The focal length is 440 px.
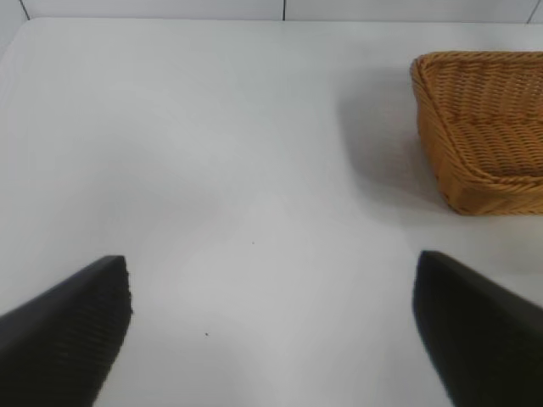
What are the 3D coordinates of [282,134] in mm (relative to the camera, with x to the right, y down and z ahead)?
(7, -69, 521)

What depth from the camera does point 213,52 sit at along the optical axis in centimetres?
62.0

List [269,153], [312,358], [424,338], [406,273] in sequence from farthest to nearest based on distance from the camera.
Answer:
1. [269,153]
2. [406,273]
3. [312,358]
4. [424,338]

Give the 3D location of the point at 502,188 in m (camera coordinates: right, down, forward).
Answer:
(0.188, -0.003, 0.367)

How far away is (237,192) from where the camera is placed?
1.517 ft

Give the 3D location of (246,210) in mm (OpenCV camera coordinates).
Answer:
(-31, 19, 447)

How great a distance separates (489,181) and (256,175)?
22.8 centimetres

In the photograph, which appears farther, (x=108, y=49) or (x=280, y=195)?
(x=108, y=49)

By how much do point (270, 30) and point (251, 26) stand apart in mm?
30

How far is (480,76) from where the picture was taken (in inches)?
19.53

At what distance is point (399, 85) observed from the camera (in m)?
0.589

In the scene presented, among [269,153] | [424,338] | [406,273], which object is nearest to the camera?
[424,338]

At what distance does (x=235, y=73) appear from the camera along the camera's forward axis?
593 mm

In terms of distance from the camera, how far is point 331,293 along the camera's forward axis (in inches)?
15.38

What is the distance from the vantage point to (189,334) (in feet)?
1.189

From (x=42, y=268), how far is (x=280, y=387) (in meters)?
0.235

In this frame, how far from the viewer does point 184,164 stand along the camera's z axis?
484 millimetres

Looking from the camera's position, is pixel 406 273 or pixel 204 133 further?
pixel 204 133

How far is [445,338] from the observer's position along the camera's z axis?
107 millimetres

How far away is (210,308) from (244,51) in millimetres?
390

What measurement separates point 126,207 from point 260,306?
17.3 cm

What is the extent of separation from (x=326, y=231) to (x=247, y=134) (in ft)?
0.526

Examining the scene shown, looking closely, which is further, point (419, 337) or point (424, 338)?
point (419, 337)
